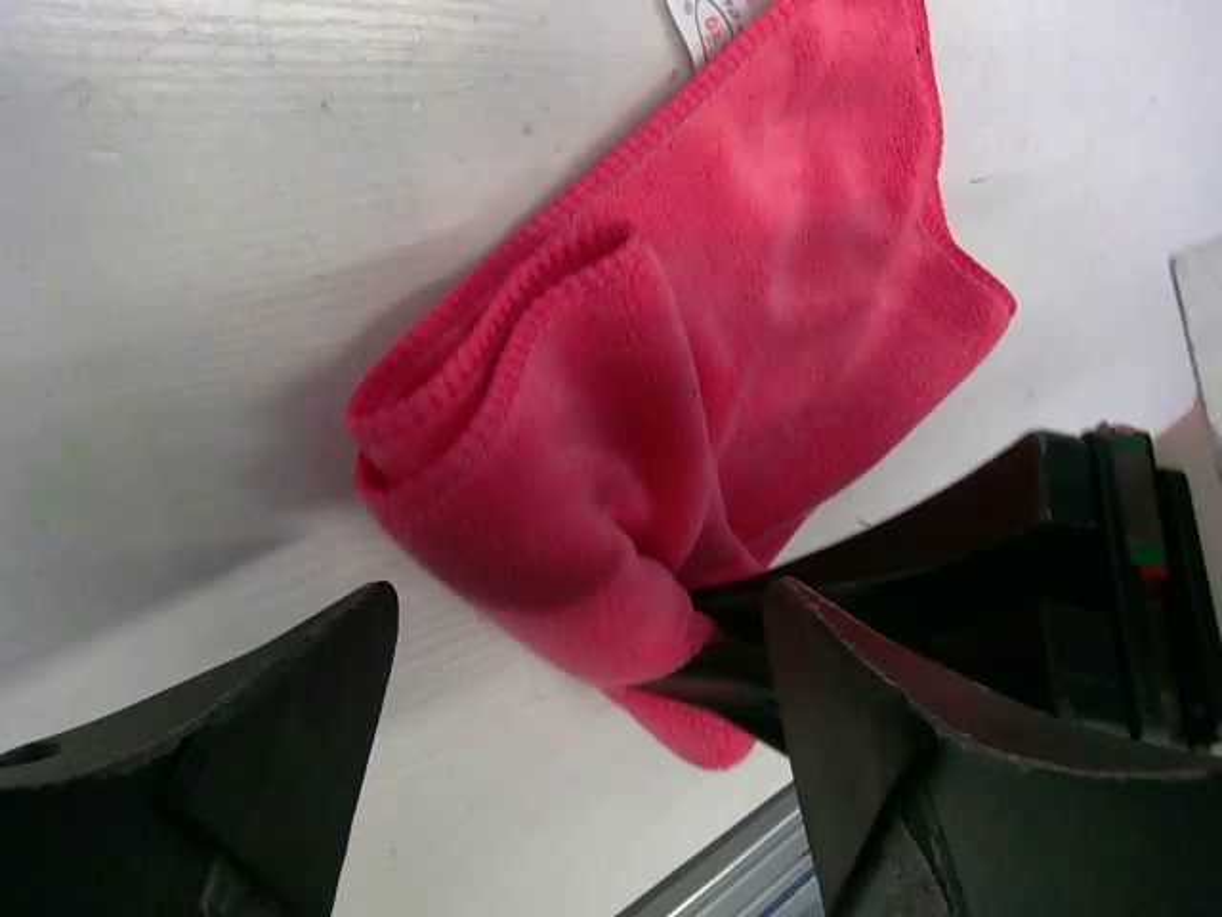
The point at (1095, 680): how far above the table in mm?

130 mm

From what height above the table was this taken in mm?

156 mm

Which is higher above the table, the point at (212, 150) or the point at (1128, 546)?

the point at (1128, 546)

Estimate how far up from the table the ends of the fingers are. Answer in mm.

53 mm

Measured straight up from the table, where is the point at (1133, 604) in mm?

128 mm

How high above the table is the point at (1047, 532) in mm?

112 mm

